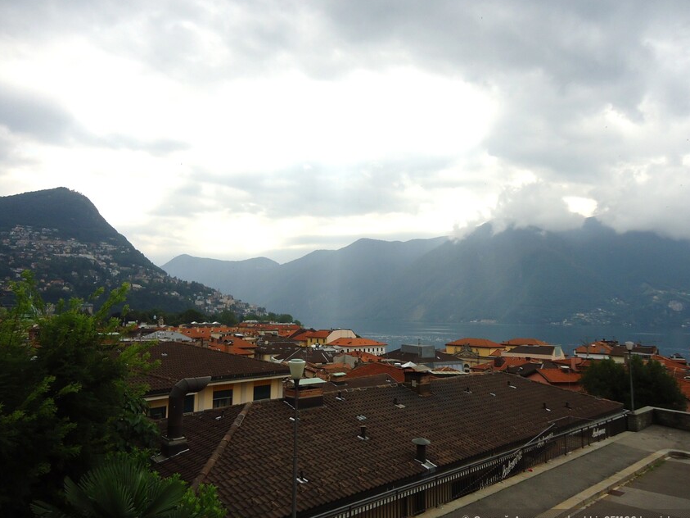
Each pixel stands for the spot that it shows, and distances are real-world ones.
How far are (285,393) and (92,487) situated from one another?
10.9m

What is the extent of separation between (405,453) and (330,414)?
2.77m

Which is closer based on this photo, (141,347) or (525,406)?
(141,347)

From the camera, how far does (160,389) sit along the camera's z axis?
16172 millimetres

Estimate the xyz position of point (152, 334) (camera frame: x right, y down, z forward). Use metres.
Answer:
(-25.38, 10.06, 58.27)

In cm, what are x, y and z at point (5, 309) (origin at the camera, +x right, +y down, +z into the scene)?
(-424, 63, 549)

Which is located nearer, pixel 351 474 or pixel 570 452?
pixel 351 474

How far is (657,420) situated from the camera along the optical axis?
59.6 feet

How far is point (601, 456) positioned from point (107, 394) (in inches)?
562

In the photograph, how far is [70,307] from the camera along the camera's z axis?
5.85 m

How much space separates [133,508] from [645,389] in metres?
41.2

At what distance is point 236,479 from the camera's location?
936 centimetres

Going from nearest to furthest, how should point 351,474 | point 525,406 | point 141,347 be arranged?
1. point 141,347
2. point 351,474
3. point 525,406

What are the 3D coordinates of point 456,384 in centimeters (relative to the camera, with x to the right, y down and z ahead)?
(487, 553, 1945)

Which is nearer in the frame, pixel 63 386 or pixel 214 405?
pixel 63 386

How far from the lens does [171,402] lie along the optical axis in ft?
35.6

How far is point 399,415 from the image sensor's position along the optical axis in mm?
14539

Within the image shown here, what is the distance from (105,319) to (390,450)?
831 centimetres

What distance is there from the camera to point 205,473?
9.23 metres

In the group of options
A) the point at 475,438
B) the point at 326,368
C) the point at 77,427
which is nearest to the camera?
the point at 77,427

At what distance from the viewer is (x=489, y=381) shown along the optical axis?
69.5 ft

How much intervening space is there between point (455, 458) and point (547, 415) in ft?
25.5

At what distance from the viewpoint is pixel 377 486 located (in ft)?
33.1
